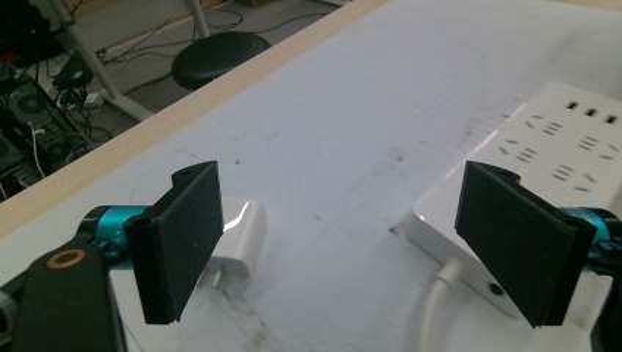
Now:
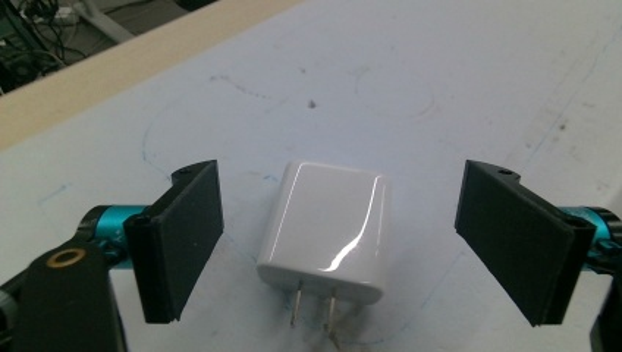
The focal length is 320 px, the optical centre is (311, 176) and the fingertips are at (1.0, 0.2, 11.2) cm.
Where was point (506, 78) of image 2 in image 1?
[371, 129]
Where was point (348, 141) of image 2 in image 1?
[255, 183]
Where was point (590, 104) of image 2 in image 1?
[423, 141]
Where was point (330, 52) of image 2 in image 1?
[256, 125]
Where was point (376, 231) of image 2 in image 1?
[242, 230]
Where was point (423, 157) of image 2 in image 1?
[301, 188]
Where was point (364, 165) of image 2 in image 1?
[261, 196]
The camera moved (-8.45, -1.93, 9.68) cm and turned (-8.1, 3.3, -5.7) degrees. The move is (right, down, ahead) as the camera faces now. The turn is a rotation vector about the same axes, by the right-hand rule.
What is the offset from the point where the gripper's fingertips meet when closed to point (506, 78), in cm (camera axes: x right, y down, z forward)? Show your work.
In image 1: (371, 129)
Lens distortion: small
With the camera's turn undone = (371, 129) rotated by (8.1, -3.3, 5.7) degrees = (360, 88)
Parallax in x = 360 − 506 = -146 px
Pixels from centre = 360 − 311 = 49 px
Depth = (focal length × move right − pixels from centre × move ahead) / parallax = (320 × (-8.45) − 49 × 9.68) / (-146) = (-2704 − 474.32) / (-146) = -3178.32 / (-146) = 21.8 cm
Right of the camera ≈ 13.5 cm
Down from the camera ≈ -6.7 cm
Offset = (right, down, depth) − fingertips = (13.5, -6.7, 21.8) − (1.0, 0.2, 11.2) = (12.5, -6.9, 10.6) cm
Between the fingers? no
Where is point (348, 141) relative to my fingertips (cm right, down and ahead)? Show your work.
In image 1: (255, 183)
Lens distortion: small
With the camera's turn undone = (255, 183) rotated by (8.1, -3.3, 5.7) degrees = (237, 131)
Parallax in x = 237 − 348 = -111 px
Pixels from centre = 237 − 311 = -74 px
Depth = (focal length × move right − pixels from centre × move ahead) / parallax = (320 × (-8.45) − (-74) × 9.68) / (-111) = (-2704 − (-716.32)) / (-111) = -1987.68 / (-111) = 17.9 cm
Right of the camera = (x − centre x) × depth / focal length = (348 − 311) × 17.9 / 320 = 2.1 cm
Down from the camera = (y − centre y) × depth / focal length = (141 − 176) × 17.9 / 320 = -2.0 cm
Offset = (right, down, depth) − fingertips = (2.1, -2.0, 17.9) − (1.0, 0.2, 11.2) = (1.1, -2.2, 6.7) cm
Between the fingers? no
